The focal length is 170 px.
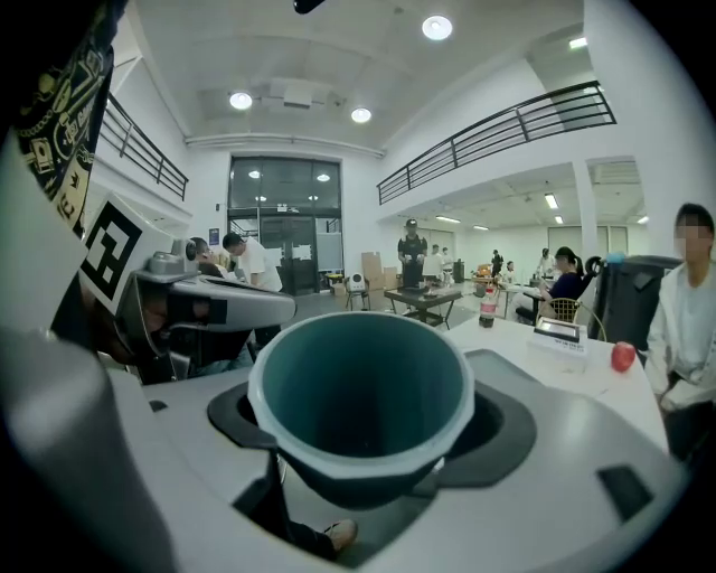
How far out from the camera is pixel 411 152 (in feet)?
12.861

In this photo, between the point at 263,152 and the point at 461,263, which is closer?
the point at 263,152

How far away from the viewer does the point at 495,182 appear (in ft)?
7.303

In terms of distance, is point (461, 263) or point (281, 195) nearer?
point (281, 195)

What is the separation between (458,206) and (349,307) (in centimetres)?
380.9

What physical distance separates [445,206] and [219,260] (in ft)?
19.607

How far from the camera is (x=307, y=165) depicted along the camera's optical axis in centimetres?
465.0

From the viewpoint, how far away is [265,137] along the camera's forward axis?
3.464 meters

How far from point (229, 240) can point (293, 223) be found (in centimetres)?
380.5

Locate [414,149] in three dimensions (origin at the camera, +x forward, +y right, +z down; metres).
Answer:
(3.800, 1.387, -3.602)

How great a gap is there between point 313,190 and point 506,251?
263.19 inches

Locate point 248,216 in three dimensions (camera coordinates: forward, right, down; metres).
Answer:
(4.121, -3.280, -1.868)

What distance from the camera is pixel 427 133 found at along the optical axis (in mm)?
3279

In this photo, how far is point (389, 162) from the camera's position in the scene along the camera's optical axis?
481.3 cm

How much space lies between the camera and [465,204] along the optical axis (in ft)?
12.059

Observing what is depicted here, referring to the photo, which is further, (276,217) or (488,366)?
(276,217)

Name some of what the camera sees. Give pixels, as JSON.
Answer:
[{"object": "cup", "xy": [358, 382]}]

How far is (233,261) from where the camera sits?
3.494m
